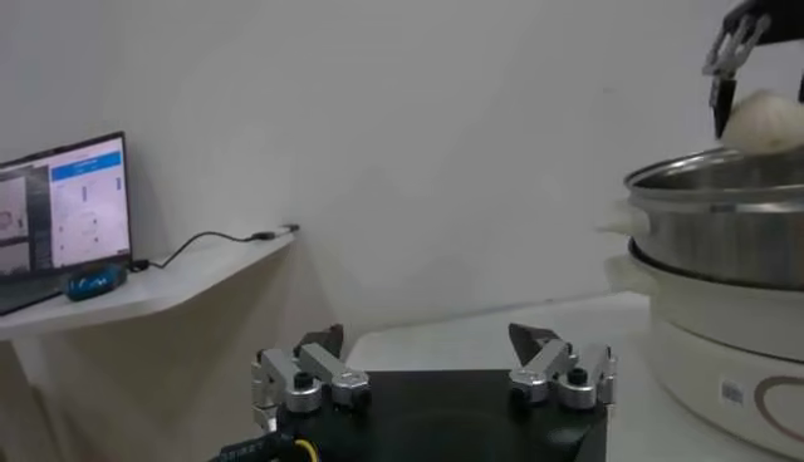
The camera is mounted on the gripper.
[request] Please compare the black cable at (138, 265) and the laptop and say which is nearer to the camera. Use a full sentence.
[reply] Of the black cable at (138, 265) and the laptop, the camera is closer to the black cable.
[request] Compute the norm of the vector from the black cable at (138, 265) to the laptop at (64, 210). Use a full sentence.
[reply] The black cable at (138, 265) and the laptop at (64, 210) are 24.7 centimetres apart.
